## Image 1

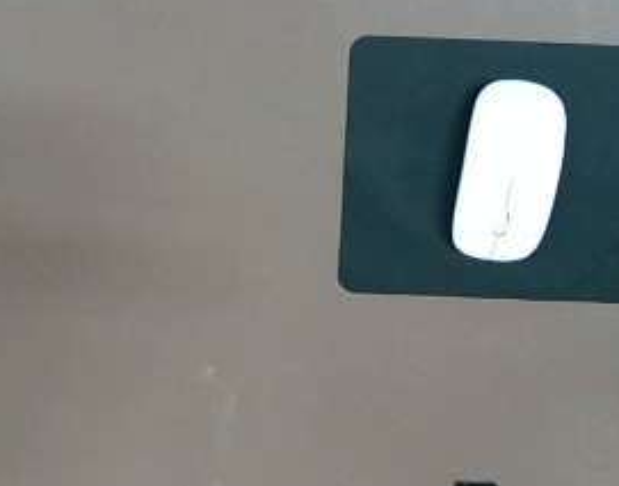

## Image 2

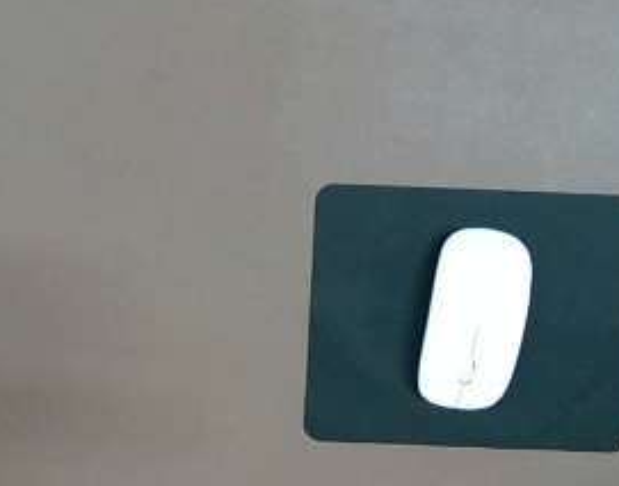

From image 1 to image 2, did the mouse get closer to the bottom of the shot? yes
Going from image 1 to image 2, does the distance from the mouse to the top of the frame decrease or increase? increase
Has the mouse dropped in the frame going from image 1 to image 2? yes
